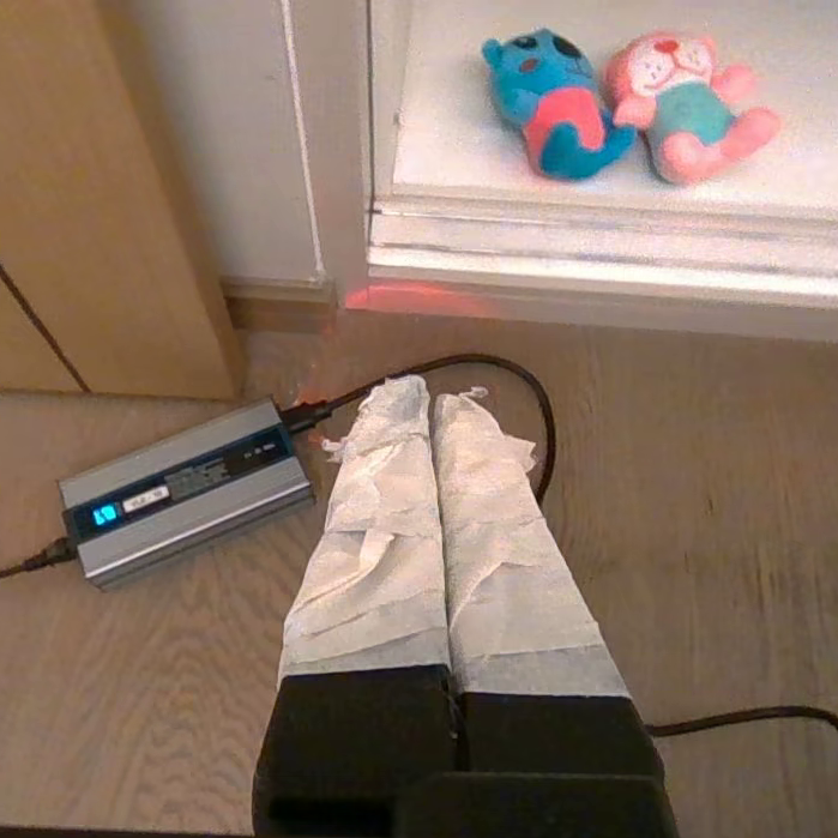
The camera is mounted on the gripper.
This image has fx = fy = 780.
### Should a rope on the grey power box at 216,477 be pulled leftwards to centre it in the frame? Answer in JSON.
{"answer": "no"}

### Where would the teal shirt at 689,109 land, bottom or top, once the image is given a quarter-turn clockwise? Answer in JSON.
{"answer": "bottom"}

